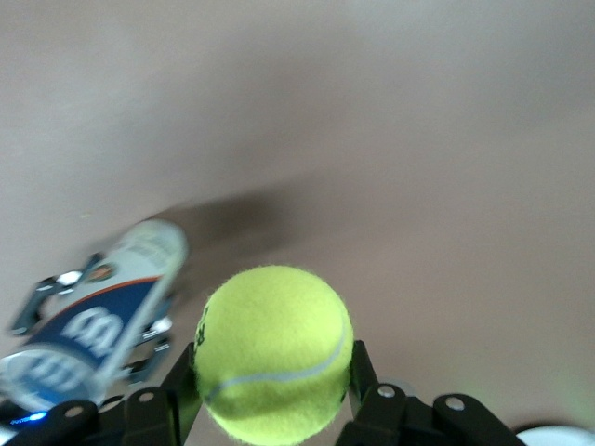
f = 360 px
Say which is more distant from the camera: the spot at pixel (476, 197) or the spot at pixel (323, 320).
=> The spot at pixel (476, 197)
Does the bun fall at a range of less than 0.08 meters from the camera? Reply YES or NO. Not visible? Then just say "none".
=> none
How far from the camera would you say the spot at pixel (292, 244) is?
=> 0.45 meters
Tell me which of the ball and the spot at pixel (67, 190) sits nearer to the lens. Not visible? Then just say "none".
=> The ball
